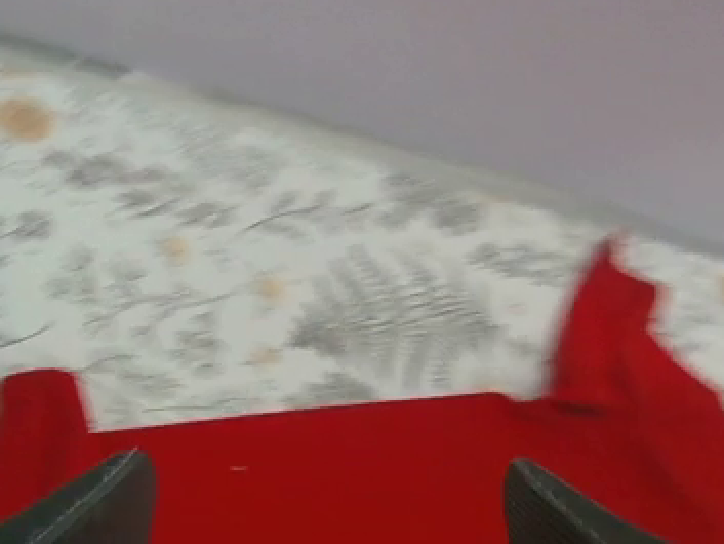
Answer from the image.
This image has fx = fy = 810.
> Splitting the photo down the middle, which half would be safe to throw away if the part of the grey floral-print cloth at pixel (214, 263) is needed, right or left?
Right.
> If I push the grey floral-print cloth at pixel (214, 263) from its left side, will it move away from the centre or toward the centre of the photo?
Toward the centre.
